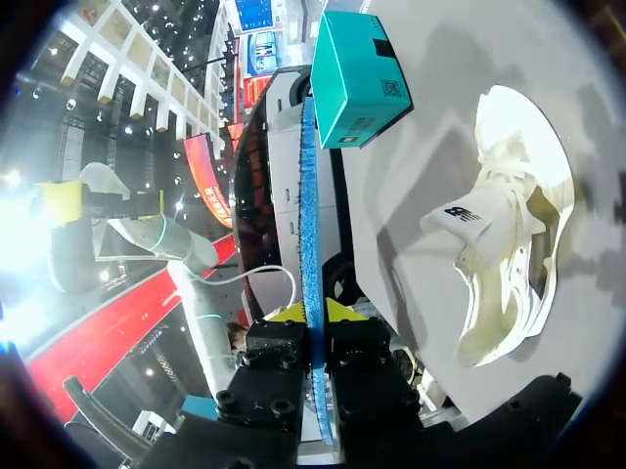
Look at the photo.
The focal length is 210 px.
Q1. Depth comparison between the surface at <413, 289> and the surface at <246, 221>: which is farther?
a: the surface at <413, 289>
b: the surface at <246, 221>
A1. b: the surface at <246, 221>

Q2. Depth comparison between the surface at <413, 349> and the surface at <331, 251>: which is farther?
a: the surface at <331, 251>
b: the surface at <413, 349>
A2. a: the surface at <331, 251>

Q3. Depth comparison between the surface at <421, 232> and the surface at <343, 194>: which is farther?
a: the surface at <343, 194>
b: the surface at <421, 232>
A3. a: the surface at <343, 194>

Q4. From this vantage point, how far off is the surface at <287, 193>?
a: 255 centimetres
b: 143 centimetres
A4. a: 255 centimetres

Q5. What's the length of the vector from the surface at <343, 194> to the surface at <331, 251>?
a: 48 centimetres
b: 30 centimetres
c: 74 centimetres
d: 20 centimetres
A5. c: 74 centimetres

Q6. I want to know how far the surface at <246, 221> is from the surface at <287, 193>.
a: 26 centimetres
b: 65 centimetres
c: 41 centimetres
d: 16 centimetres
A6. b: 65 centimetres

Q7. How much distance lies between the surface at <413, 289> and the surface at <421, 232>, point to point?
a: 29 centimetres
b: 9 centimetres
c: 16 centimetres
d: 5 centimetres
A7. c: 16 centimetres

